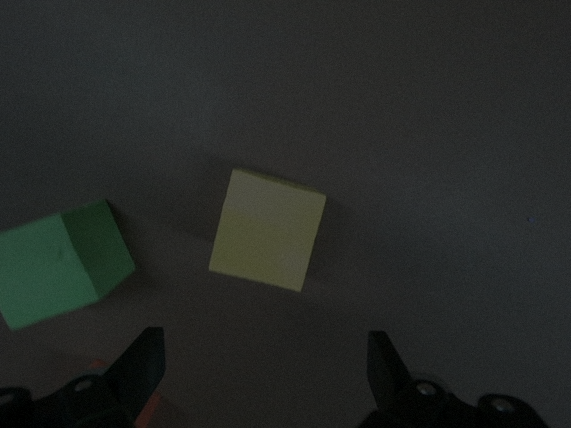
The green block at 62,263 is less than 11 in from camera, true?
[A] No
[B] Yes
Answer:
[B] Yes
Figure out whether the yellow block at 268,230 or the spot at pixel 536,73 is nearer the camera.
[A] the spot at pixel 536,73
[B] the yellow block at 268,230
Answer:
[B] the yellow block at 268,230
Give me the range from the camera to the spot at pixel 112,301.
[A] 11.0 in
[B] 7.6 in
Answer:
[A] 11.0 in
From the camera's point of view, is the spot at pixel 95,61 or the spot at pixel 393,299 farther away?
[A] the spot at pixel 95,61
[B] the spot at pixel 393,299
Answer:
[B] the spot at pixel 393,299
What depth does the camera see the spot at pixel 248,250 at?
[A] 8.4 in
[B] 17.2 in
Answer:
[A] 8.4 in
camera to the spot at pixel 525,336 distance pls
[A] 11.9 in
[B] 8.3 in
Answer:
[A] 11.9 in
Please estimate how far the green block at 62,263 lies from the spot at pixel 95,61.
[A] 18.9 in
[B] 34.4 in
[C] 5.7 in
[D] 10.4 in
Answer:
[C] 5.7 in
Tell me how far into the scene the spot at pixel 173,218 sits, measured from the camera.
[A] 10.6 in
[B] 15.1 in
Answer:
[A] 10.6 in
